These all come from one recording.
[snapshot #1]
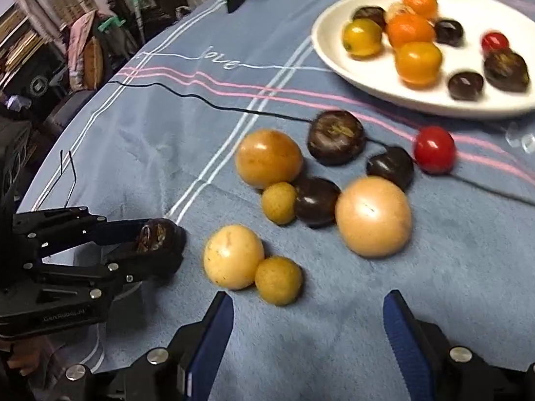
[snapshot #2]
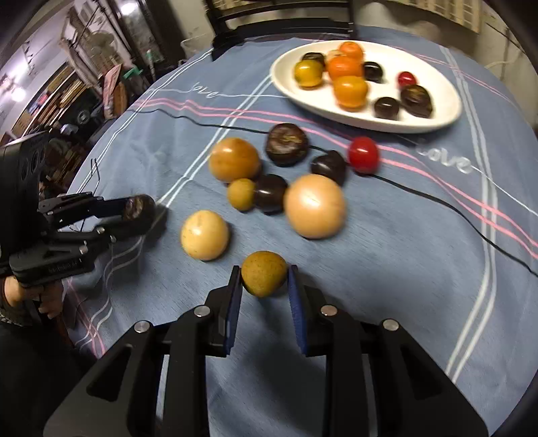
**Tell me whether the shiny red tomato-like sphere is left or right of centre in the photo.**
Right

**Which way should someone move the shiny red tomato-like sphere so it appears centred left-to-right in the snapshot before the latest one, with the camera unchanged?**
Left

